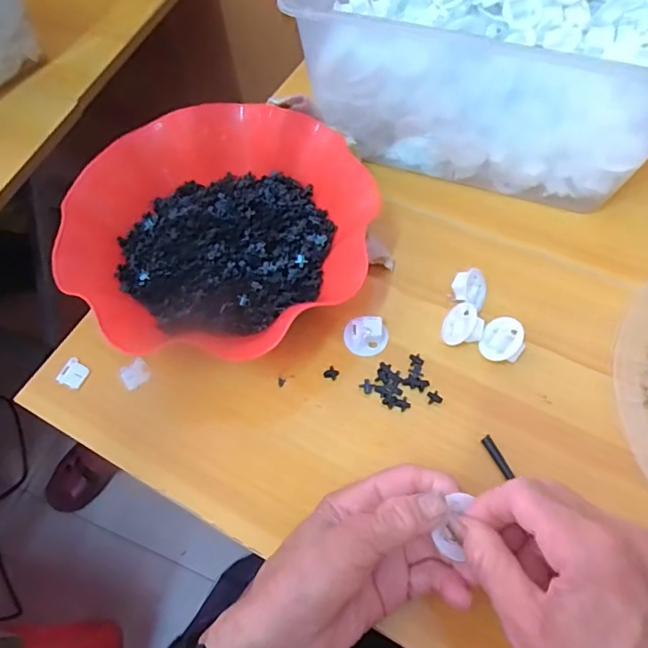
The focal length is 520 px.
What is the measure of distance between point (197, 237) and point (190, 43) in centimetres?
42.0

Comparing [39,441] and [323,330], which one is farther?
[39,441]

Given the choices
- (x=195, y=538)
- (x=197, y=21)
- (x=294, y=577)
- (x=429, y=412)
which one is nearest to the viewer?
(x=294, y=577)

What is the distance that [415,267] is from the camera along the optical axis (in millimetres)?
419

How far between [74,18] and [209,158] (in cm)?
26.0

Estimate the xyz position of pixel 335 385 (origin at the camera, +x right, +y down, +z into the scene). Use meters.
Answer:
(0.008, 0.044, 0.370)

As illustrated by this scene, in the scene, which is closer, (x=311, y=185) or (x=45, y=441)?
(x=311, y=185)

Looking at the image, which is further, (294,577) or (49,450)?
(49,450)

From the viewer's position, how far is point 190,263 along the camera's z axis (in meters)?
0.375

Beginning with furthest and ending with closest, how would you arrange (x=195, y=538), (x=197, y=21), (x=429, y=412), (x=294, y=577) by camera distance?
(x=195, y=538) → (x=197, y=21) → (x=429, y=412) → (x=294, y=577)

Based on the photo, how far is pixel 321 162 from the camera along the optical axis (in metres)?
0.403

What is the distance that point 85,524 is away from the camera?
2.441 ft

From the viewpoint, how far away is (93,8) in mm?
540

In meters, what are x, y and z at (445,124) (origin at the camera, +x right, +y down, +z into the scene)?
(0.096, -0.159, 0.412)

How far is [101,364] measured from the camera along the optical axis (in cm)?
37.7

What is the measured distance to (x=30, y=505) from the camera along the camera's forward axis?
0.773 meters

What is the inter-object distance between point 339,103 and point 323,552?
32.8 centimetres

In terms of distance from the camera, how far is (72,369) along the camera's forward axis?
1.215 ft

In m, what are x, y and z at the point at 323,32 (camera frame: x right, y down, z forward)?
(0.000, -0.210, 0.370)

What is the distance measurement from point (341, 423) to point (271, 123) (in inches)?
9.45

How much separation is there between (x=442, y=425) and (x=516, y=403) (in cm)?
5.4

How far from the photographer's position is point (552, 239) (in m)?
0.444

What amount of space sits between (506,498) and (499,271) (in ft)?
0.753
